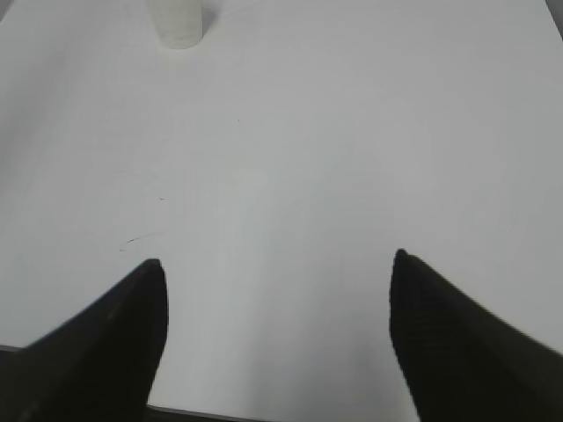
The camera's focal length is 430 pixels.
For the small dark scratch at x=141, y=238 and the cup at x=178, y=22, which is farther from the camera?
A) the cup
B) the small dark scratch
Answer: A)
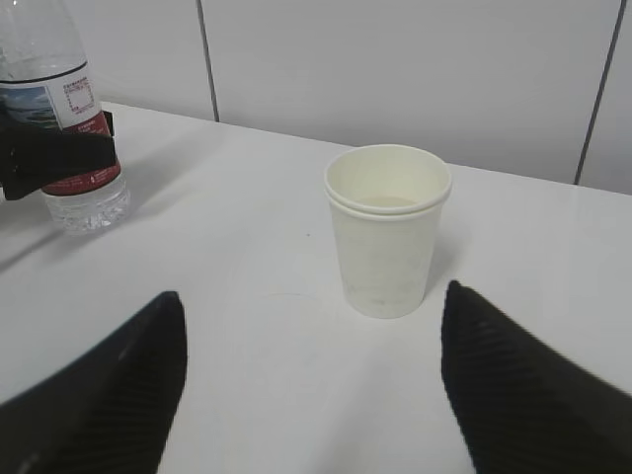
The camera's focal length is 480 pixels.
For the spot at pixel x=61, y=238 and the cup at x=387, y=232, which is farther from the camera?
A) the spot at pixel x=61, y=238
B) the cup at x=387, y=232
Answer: A)
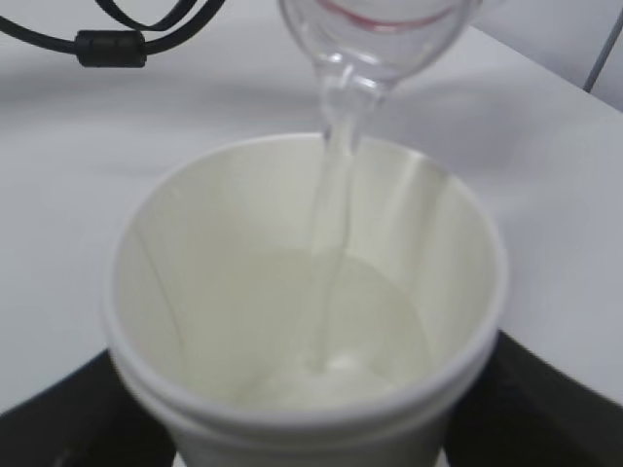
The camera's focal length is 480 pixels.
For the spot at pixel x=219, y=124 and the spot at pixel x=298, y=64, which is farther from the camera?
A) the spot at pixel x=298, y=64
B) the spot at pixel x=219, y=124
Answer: A)
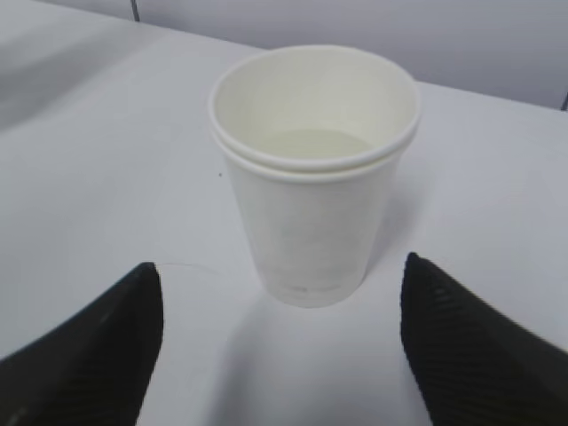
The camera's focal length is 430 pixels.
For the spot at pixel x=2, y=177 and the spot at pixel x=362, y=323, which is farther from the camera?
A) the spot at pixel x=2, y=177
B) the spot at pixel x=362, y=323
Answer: A)
